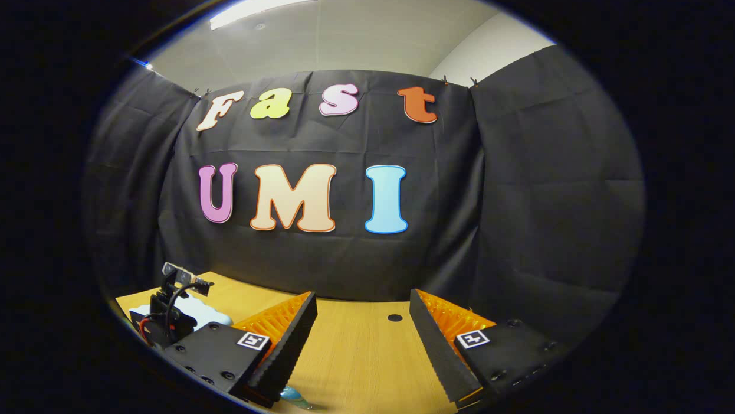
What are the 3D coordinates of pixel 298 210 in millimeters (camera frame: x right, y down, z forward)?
(-274, 15, 715)

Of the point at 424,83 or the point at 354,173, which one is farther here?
the point at 424,83

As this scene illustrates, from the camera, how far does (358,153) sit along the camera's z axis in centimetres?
77.4

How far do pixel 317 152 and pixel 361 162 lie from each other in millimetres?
196

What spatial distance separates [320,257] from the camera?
71.2 centimetres

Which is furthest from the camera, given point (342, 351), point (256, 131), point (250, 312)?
point (256, 131)

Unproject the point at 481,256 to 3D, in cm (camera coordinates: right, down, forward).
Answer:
(55.2, 26.5, 76.8)

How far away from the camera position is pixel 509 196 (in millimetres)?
647

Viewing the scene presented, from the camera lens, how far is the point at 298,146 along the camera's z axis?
0.758 metres

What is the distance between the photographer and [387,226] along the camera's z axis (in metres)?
0.741

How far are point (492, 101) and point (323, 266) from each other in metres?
1.255

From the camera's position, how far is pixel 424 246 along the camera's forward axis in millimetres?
755

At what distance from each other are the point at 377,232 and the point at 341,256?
0.576 feet

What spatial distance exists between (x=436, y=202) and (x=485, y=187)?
30.0 centimetres

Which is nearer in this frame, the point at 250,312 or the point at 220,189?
the point at 250,312

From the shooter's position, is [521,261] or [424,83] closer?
[521,261]

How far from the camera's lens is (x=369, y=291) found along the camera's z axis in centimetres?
72.9

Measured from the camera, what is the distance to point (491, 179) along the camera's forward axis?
76.2 centimetres

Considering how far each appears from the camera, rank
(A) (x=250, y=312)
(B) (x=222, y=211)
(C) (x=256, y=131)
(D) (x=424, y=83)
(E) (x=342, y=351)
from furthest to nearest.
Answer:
(D) (x=424, y=83)
(C) (x=256, y=131)
(B) (x=222, y=211)
(A) (x=250, y=312)
(E) (x=342, y=351)

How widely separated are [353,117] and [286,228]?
0.637 metres

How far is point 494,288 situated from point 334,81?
1.437 m

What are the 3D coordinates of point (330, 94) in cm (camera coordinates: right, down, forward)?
(-19.2, -66.5, 80.9)

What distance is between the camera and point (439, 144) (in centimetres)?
80.6
